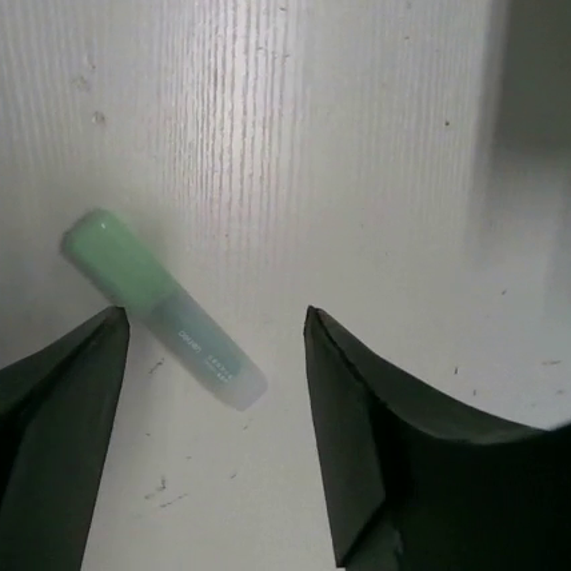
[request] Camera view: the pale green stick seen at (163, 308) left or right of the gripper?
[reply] Left
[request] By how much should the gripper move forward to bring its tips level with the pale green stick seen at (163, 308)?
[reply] About 4.7 cm
